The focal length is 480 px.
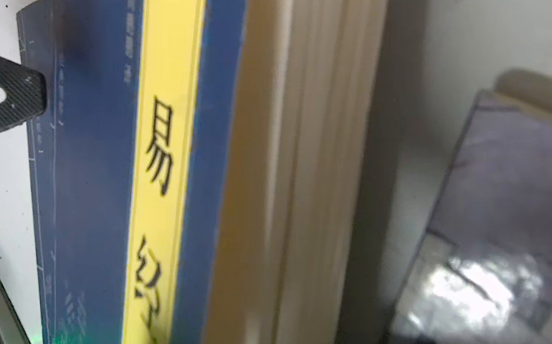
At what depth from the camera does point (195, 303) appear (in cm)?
8.6

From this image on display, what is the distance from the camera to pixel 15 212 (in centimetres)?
27.5

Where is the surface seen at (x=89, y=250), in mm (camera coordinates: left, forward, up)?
(56, 143, -21)

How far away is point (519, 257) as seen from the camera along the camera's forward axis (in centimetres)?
8.0

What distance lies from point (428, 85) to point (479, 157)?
17mm

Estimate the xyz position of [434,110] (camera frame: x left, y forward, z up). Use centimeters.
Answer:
(-2.9, 9.1, 1.1)

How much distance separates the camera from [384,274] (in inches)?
4.16

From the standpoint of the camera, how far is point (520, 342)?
0.082 meters

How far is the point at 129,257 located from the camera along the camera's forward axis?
4.38 inches

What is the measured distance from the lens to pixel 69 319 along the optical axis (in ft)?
0.554

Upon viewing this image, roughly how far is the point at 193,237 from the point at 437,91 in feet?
0.166

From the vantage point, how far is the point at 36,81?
0.173 meters

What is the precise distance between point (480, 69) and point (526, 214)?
2.3 cm

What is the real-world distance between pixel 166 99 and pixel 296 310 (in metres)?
0.042

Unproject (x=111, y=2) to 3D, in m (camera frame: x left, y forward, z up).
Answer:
(0.041, 0.111, 0.039)

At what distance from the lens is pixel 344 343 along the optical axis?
0.381 ft
